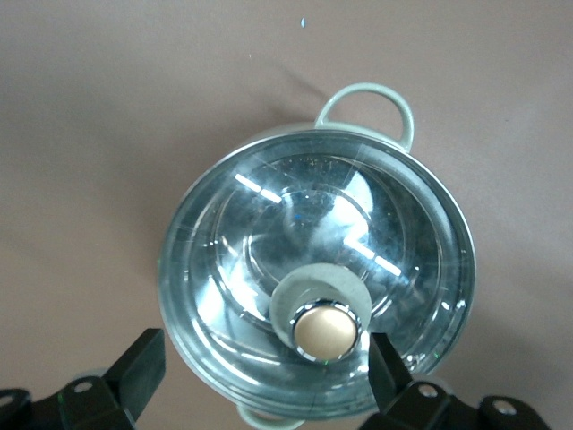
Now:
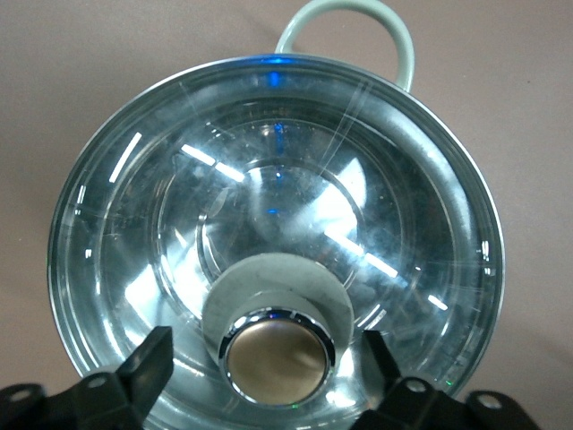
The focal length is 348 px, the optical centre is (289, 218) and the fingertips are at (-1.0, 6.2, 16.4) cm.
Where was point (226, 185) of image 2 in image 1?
[267, 205]
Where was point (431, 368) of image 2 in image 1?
[426, 343]
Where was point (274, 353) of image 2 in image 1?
[323, 327]
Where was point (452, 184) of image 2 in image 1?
[440, 213]
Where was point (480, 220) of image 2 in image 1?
[459, 237]
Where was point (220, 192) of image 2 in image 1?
[263, 210]
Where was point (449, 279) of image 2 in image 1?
[439, 275]
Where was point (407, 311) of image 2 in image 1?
[408, 301]
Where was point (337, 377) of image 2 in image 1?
[361, 350]
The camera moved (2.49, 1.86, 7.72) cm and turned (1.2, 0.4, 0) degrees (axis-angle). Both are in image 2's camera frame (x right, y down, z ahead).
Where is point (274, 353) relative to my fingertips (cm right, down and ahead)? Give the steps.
Same point in image 1: (323, 327)
Lens distortion: small
Corrected for the turn = (323, 327) rotated by (-1.2, -0.4, 0) degrees = (321, 335)
Parallax in x = 321 - 274 = 47 px
Pixels from centre = 321 - 289 = 32 px
Depth = (focal length × move right - pixels from centre × move ahead) / parallax = (348 × 2.49 - 32 × 7.72) / 47 = (866.52 - 247.04) / 47 = 619.48 / 47 = 13.2 cm
Right of the camera = (x - centre x) × depth / focal length = (274 - 289) × 13.2 / 348 = -0.6 cm
Down from the camera = (y - centre y) × depth / focal length = (353 - 218) × 13.2 / 348 = 5.1 cm
Offset = (right, down, depth) - fingertips = (-0.6, 5.1, 13.2) - (-1.0, 6.2, 16.4) = (0.4, -1.1, -3.2) cm
If I closed now, would that point be between the fingertips? maybe
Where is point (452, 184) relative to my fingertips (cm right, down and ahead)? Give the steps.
Same point in image 1: (440, 213)
Lens distortion: small
Corrected for the turn = (440, 213) rotated by (-1.2, -0.4, 0) degrees = (437, 220)
Parallax in y = 220 - 184 = 36 px
Pixels from centre = 220 - 218 = 2 px
Depth = (focal length × move down - pixels from centre × move ahead) / parallax = (348 × 1.86 - 2 × 7.72) / 36 = (647.28 - 15.44) / 36 = 631.84 / 36 = 17.6 cm
Right of the camera = (x - centre x) × depth / focal length = (452 - 289) × 17.6 / 348 = 8.2 cm
Down from the camera = (y - centre y) × depth / focal length = (184 - 218) × 17.6 / 348 = -1.7 cm
Offset = (right, down, depth) - fingertips = (8.2, -1.7, 17.6) - (-1.0, 6.2, 16.4) = (9.2, -7.9, 1.2) cm
If I closed now, would that point be between the fingertips? no
